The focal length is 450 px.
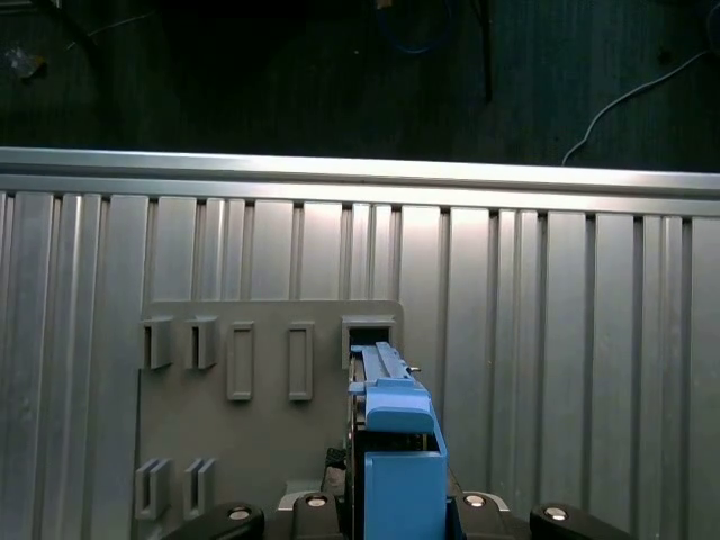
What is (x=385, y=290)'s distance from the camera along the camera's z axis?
359mm

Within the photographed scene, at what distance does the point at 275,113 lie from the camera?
1.20 meters

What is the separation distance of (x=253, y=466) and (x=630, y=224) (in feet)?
1.18

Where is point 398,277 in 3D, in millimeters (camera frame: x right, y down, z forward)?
(31, 1, 361)

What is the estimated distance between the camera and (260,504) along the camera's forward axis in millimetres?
345

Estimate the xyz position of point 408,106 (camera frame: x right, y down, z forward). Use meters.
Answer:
(0.130, -0.457, 1.196)

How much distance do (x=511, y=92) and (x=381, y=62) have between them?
360mm

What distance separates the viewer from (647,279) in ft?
1.18

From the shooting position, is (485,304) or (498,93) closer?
(485,304)

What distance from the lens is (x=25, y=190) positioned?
363 mm

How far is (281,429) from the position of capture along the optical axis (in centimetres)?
34.7

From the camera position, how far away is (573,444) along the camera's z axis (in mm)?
354

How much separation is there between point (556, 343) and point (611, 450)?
96 mm

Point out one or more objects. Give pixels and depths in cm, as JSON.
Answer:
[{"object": "rack", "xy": [259, 450], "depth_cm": 34.7}]

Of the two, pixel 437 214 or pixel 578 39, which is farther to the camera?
pixel 578 39

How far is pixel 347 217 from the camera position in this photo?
36.3cm

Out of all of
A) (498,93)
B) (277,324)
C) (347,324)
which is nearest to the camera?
(347,324)
